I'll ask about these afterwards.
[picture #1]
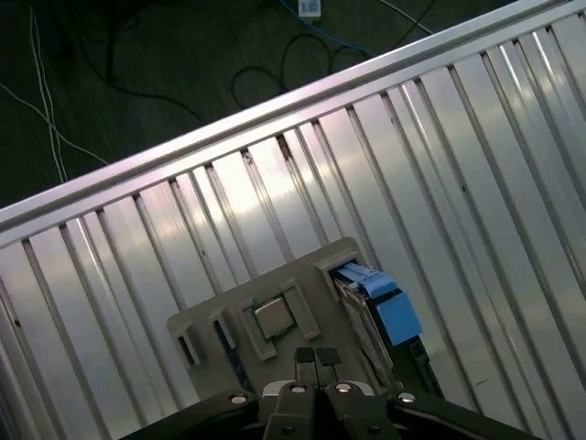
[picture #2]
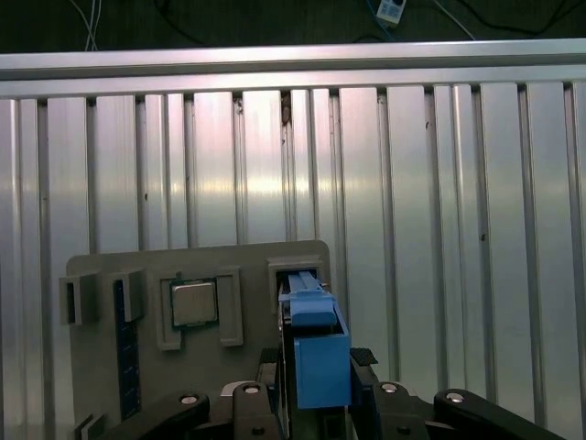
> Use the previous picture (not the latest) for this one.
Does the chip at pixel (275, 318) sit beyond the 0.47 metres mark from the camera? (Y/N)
N.
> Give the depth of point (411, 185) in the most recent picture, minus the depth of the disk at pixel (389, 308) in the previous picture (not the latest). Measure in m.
0.085 metres.
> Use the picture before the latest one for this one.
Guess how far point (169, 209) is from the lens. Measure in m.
0.373 metres.
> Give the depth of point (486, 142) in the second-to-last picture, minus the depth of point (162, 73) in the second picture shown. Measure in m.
0.088 metres.
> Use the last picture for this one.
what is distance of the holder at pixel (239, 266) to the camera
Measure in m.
0.284 metres.
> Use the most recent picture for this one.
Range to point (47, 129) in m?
0.298 metres.
